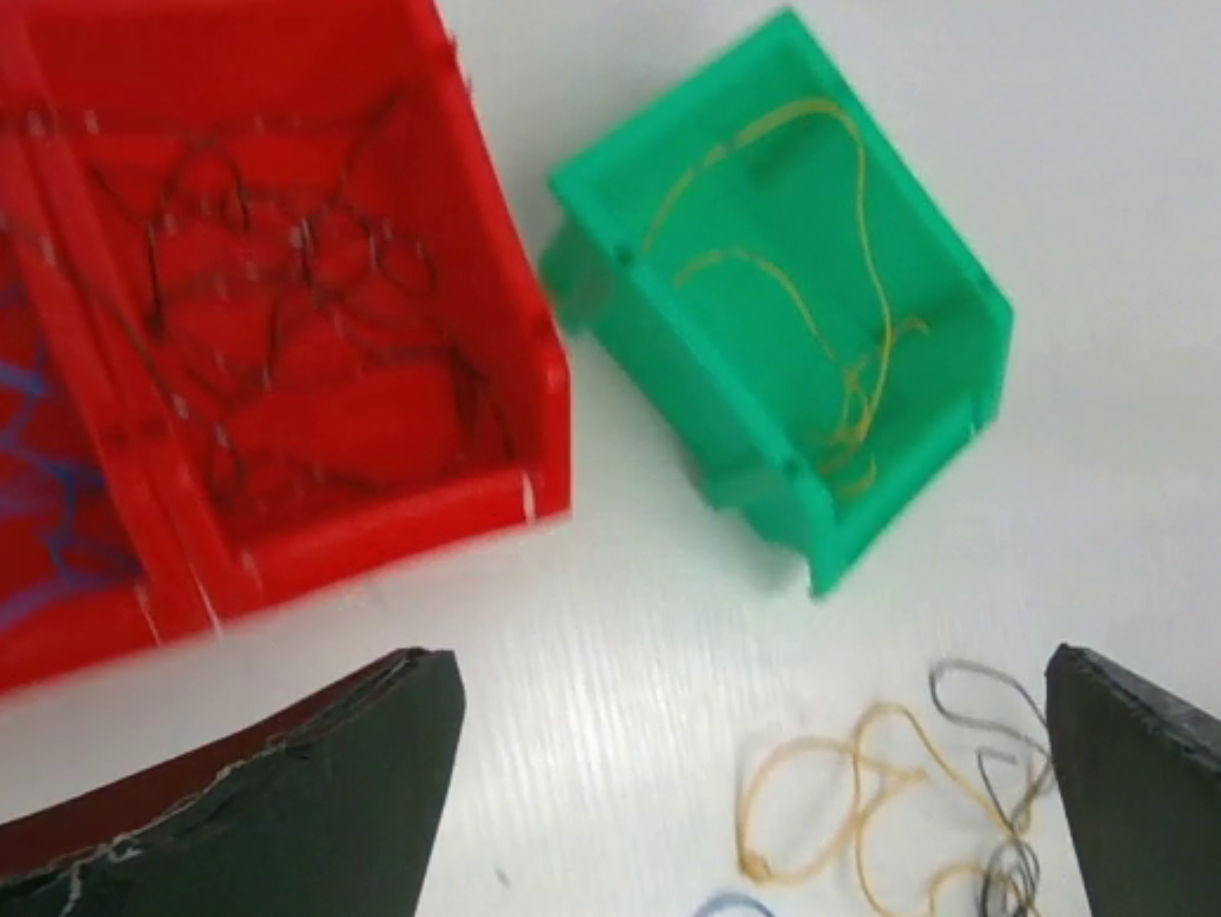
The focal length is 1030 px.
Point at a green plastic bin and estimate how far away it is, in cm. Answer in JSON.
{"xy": [705, 251], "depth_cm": 41.3}
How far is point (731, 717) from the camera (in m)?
0.412
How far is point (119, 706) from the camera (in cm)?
32.7
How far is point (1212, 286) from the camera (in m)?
0.549
